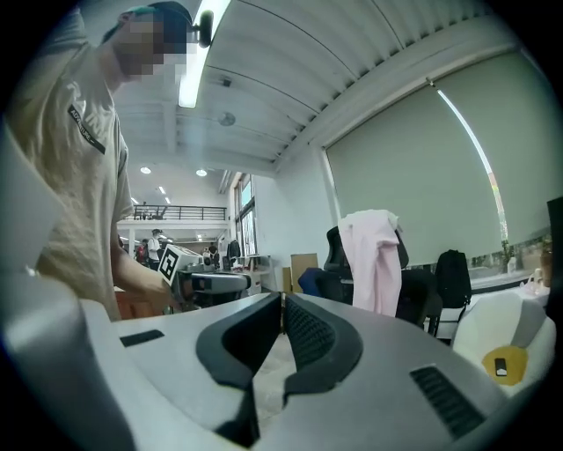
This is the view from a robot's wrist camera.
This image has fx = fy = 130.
Checking: how far is the garment at 374,260 from my camera right now?
A) 137 centimetres
B) 63 centimetres
C) 14 centimetres
D) 29 centimetres
D
How far is the surface at 286,188 away from the garment at 374,260?
A) 222 centimetres
B) 702 centimetres
C) 395 centimetres
D) 125 centimetres
A
Along the viewing direction, how far away is the surface at 355,155?
A) 145 centimetres
B) 246 centimetres
A
